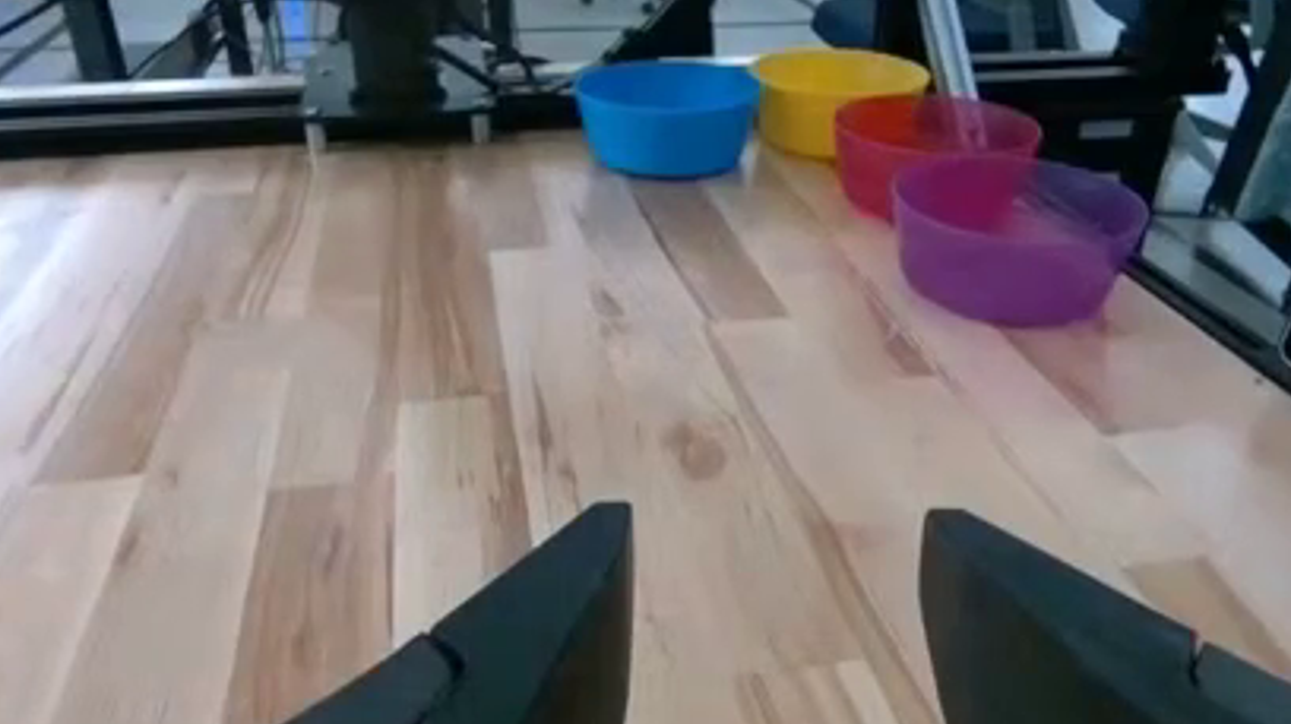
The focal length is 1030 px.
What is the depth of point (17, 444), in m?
0.384
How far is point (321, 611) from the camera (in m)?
0.310
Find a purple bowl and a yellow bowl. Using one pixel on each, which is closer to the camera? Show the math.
Purple bowl: pixel (1017, 197), depth ≈ 54.9 cm
Yellow bowl: pixel (805, 96), depth ≈ 64.9 cm
Comparison: 54.9 < 64.9
Answer: purple bowl
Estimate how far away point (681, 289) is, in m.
0.507
